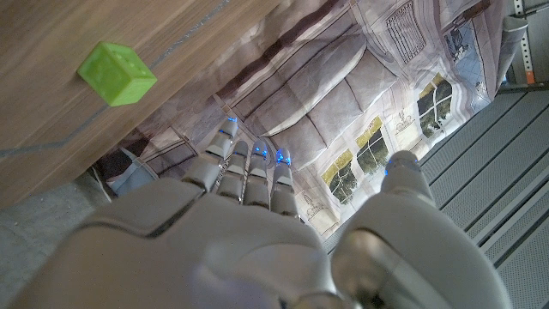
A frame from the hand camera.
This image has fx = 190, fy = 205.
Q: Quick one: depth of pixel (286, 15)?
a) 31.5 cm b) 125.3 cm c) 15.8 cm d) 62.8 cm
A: d) 62.8 cm
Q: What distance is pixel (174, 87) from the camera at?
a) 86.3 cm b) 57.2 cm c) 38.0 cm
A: b) 57.2 cm
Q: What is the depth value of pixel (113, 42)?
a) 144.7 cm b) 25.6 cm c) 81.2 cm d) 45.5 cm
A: b) 25.6 cm
